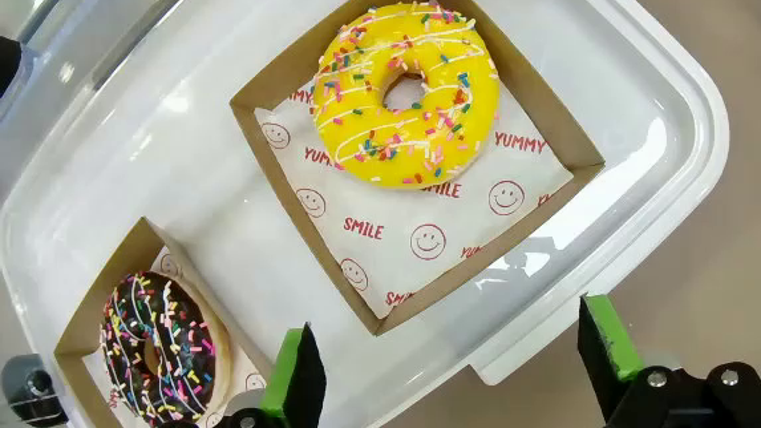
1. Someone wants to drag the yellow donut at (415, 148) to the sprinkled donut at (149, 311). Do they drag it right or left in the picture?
Left
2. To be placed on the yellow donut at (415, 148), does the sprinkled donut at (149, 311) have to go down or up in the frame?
Up
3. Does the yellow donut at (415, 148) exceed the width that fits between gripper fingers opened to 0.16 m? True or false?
False
